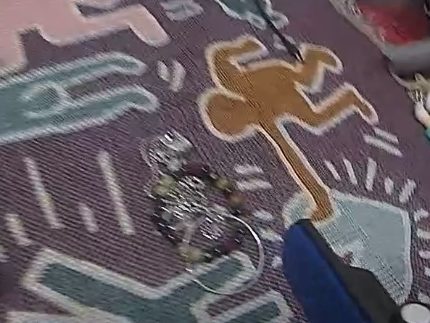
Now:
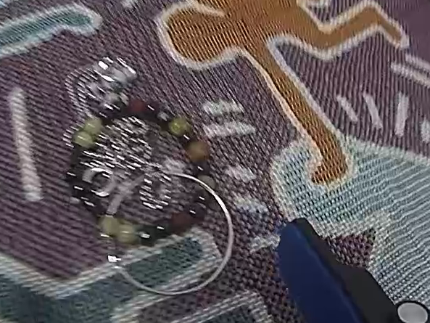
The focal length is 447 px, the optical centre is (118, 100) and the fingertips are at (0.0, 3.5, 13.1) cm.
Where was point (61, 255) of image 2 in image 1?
[153, 270]
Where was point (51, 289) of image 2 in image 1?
[147, 293]
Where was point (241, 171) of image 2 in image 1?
[264, 213]
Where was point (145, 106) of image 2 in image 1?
[200, 168]
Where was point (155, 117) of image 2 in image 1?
[207, 176]
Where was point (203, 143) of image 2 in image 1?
[238, 194]
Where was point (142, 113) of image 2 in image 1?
[198, 173]
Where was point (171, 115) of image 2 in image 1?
[216, 174]
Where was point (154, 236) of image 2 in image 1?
[213, 256]
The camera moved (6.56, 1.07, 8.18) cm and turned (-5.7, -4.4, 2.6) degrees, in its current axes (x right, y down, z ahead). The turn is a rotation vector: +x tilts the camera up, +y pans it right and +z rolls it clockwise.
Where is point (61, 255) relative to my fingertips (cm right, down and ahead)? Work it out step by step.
Match in image 1: (153, 270)
Lens distortion: noticeable, but triangulation still works here
Without the rotation = (153, 270) rotated by (5.7, 4.4, -2.6) degrees = (193, 220)
Shift in x = 193 − 61 = 132 px
Pixels from centre = 193 − 118 = 75 px
Depth = (focal length × move right − pixels from centre × move ahead) ÷ shift = (447 × 6.56 − 75 × 8.18) ÷ 132 = (2932.32 − 613.5) ÷ 132 = 2318.82 ÷ 132 = 17.6 cm
Right of the camera ≈ -2.4 cm
Down from the camera ≈ 6.4 cm
From the fingertips = (right, down, depth) − fingertips = (-2.4, 6.4, 17.6) − (0.0, 3.5, 13.1) = (-2.4, 2.9, 4.5) cm
Between the fingers? no
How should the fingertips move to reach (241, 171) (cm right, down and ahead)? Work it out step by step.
Match in image 1: (264, 213)
Lens distortion: too large to triangulate
Depth by eye ≈ 19.6 cm
Right of the camera ≈ 5.6 cm
Down from the camera ≈ 3.3 cm
From the fingertips = (right, down, depth) − fingertips = (5.6, 3.3, 19.6) − (0.0, 3.5, 13.1) = (5.6, -0.2, 6.5) cm
Between the fingers? no
